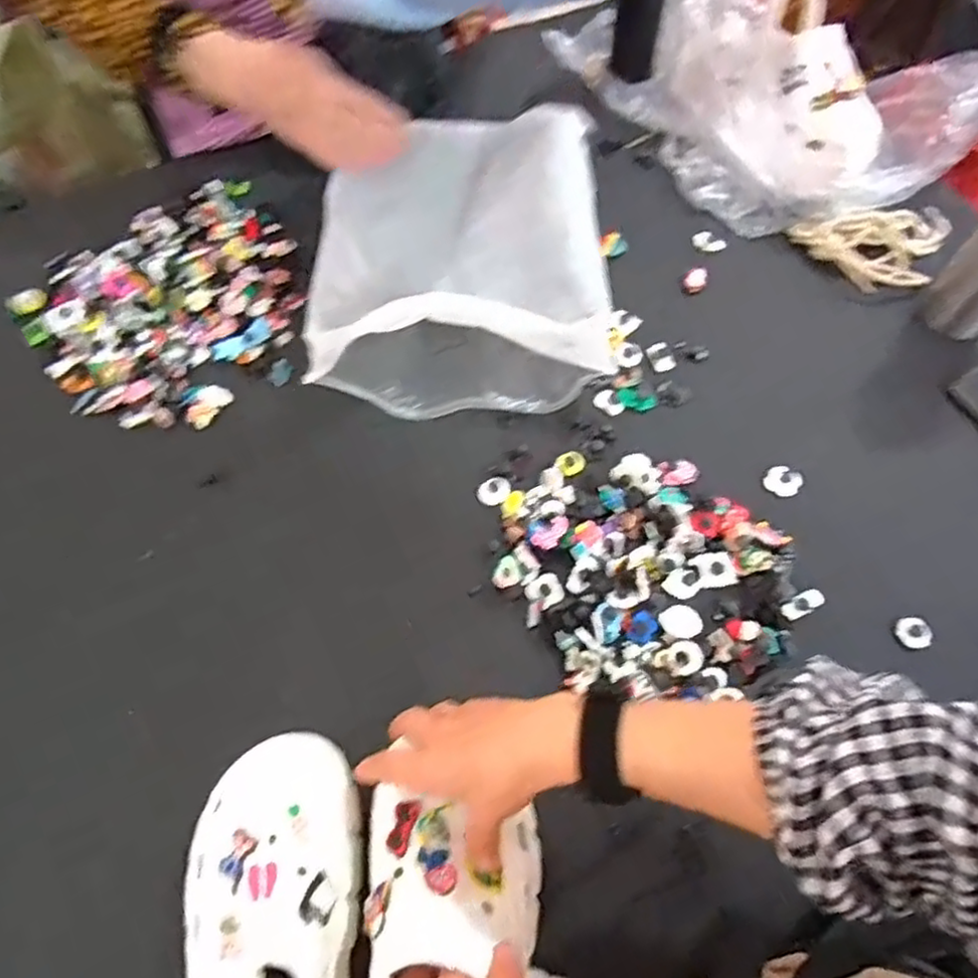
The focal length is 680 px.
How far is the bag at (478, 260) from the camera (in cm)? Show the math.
Endpoints: (454, 121), (454, 413)
Real size ~ 29.0 cm
Apparent size = 413 - 121 = 292 px
Distance from the camera = focal length * real size / apparent size = 680 * 29.0 / 292 = 67.5 cm
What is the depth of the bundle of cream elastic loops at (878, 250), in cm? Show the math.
Endpoints: (790, 243), (951, 226)
Real size ~ 17.2 cm
Apparent size = sqrt((951 - 790)**2 + (243 - 226)**2) = 162 px
Distance from the camera = focal length * real size / apparent size = 680 * 17.2 / 162 = 72.2 cm
